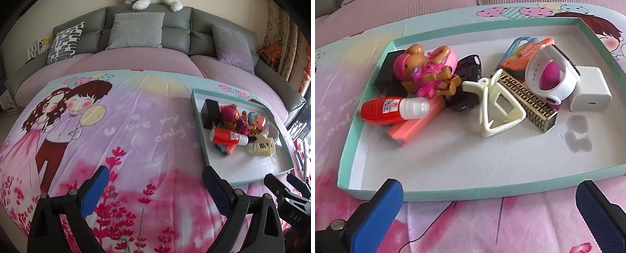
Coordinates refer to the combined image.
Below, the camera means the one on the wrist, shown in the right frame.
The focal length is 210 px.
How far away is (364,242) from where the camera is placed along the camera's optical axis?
0.067 m

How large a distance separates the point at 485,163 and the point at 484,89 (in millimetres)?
64

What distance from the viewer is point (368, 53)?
0.334 m

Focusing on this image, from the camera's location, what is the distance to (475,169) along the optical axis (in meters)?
0.175

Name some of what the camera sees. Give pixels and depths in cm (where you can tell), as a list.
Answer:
- red glue bottle [386, 110]: 18.0 cm
- teal-rimmed tray [376, 187]
- white charger [591, 89]: 16.9 cm
- pink toy dog [423, 71]: 18.6 cm
- cream hair clip [497, 104]

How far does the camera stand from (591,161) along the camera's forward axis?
15.8 cm

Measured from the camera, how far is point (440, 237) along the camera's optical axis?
14.4 centimetres

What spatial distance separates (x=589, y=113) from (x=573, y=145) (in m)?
0.043

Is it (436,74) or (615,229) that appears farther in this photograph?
(436,74)

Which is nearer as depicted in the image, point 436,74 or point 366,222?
point 366,222

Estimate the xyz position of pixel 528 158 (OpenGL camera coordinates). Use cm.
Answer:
(4.9, -2.8, -17.2)

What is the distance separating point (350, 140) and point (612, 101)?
0.910 feet

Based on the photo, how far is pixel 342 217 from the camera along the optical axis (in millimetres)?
161

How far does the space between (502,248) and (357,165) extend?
0.157 meters

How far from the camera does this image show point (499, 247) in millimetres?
133

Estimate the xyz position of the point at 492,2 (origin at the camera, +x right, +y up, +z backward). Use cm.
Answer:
(5.1, 31.8, -46.4)

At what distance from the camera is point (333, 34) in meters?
0.495

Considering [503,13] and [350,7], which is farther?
[350,7]
